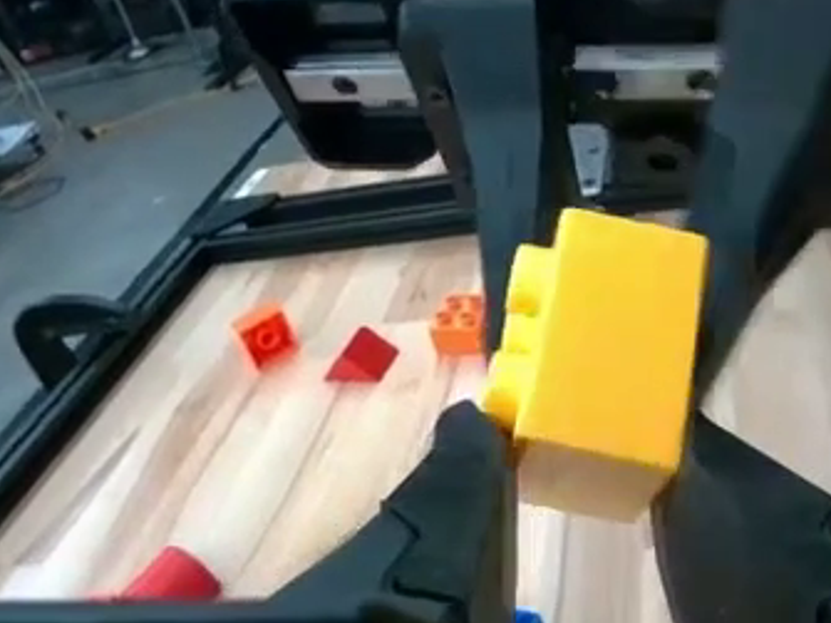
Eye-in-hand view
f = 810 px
Operator: Reply with right or left: which side of the small yellow block at x=591, y=361 is the red block at x=365, y=358 on in the image?
Robot: left
Operator: The small yellow block at x=591, y=361 is where the red block at x=365, y=358 needs to go. Does it have to move closer to the camera or farther from the camera?
Robot: closer
